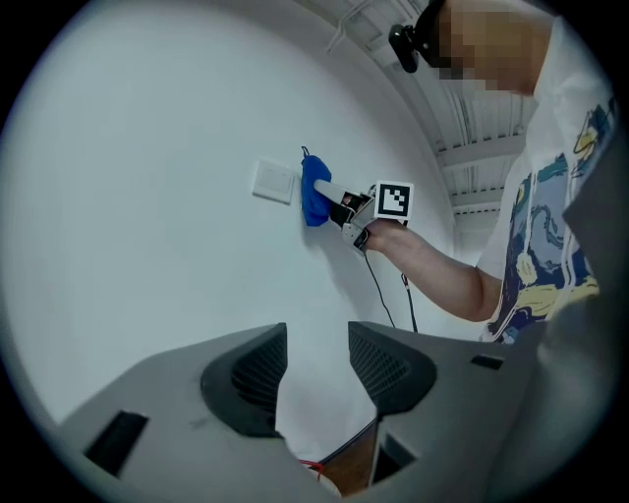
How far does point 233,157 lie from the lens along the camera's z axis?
0.25 metres

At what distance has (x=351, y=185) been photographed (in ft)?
1.52

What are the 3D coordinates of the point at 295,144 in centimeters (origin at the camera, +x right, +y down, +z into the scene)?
(-5.5, -27.6, 33.3)

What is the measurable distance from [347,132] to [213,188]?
1.651ft

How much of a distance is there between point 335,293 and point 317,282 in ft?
0.23

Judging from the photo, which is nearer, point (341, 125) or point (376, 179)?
point (341, 125)

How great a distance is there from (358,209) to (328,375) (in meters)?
0.48

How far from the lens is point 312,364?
34.7 cm

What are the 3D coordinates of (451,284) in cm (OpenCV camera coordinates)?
(25.8, 6.3, 22.2)

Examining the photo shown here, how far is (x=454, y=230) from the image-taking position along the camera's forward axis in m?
1.62

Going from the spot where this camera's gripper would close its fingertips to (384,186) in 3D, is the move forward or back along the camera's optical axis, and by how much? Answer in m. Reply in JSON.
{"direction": "forward", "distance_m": 0.112}

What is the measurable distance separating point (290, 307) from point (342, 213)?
0.24 metres

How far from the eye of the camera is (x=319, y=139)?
38.3cm

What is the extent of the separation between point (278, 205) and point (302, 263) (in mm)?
142

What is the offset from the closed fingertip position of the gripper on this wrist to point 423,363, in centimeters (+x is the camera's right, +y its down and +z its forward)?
(3.0, -1.3, -7.1)

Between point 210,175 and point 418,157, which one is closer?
point 210,175

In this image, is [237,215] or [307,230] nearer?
[237,215]

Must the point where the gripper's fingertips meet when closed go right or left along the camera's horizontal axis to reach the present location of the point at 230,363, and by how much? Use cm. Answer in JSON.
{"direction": "left", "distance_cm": 3.9}

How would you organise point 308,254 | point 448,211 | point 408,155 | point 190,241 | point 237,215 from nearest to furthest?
point 190,241
point 237,215
point 308,254
point 408,155
point 448,211

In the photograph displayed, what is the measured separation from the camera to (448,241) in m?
1.37

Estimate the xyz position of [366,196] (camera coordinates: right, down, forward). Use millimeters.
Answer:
(88, -97, 248)

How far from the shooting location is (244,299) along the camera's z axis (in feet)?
0.87

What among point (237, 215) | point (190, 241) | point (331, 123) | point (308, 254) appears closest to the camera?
point (190, 241)

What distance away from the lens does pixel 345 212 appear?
0.30 metres

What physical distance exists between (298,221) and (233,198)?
0.489ft

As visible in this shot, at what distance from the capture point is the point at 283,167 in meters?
0.31

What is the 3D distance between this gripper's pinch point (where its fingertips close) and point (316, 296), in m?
0.26
